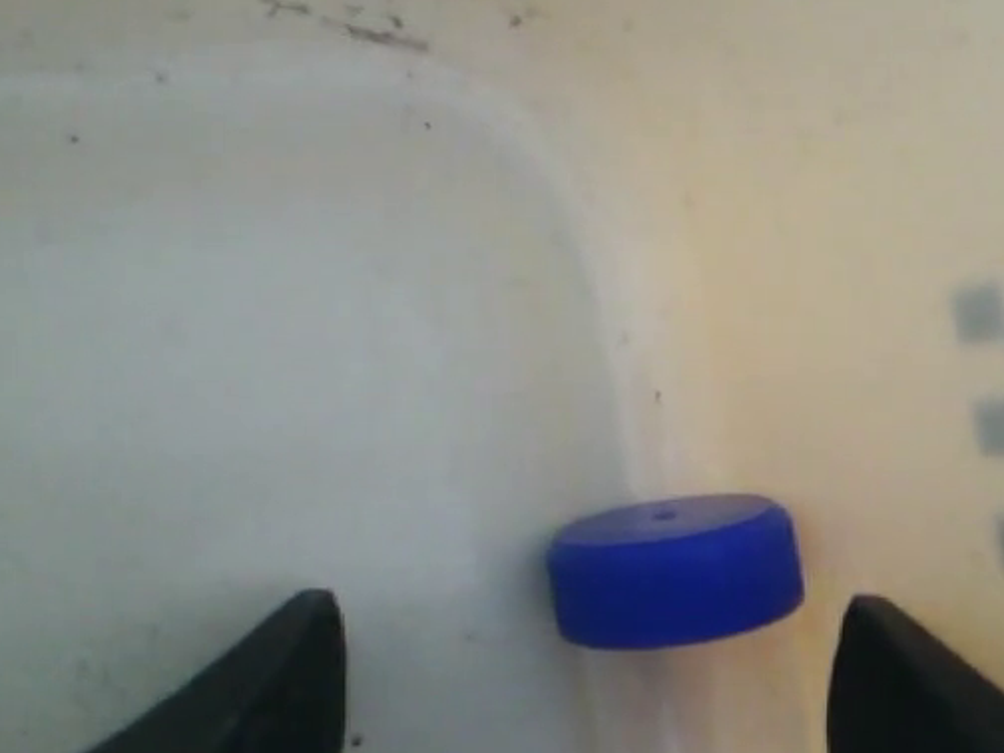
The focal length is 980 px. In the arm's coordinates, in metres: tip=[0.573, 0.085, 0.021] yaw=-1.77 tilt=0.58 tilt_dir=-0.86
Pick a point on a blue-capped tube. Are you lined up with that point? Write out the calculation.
Blue-capped tube: at (676, 570)
Going straight down, the gripper lands at: (555, 645)
Error right in the image ≈ 0.005 m
Error up in the image ≈ 0.012 m
Image right, in the arm's axes = (cos(yaw), sin(yaw)) = (cos(-1.77), sin(-1.77)) = (-0.198, -0.980)
Image up, in the arm's axes = (-sin(yaw), cos(yaw)) = (0.980, -0.198)
Move = error right * image right + error up * image up = 0.005 * (-0.198, -0.980) + 0.012 * (0.980, -0.198) = (0.011, -0.007) m
New position = tip + move = (0.573, 0.085) + (0.011, -0.007) = (0.584, 0.078) m
Length of the move = sqrt(0.011^2 + (-0.007)^2) = 0.013 m
Lined up (within 0.02 m)? 0.013 < 0.02, so yes
